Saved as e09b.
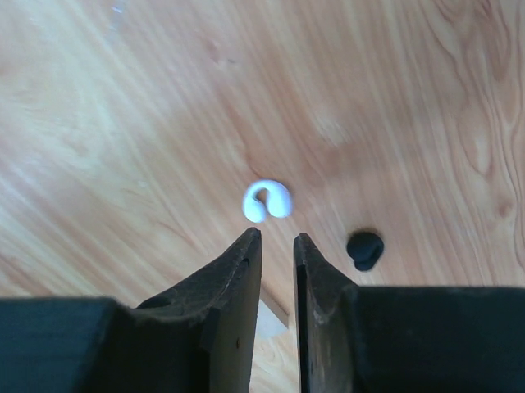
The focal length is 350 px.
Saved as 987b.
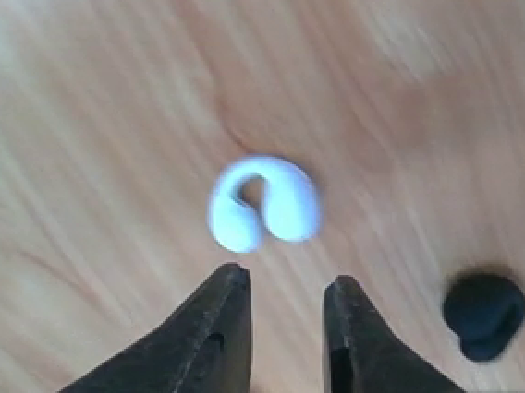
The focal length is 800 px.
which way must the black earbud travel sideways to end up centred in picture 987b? left
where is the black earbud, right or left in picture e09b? right
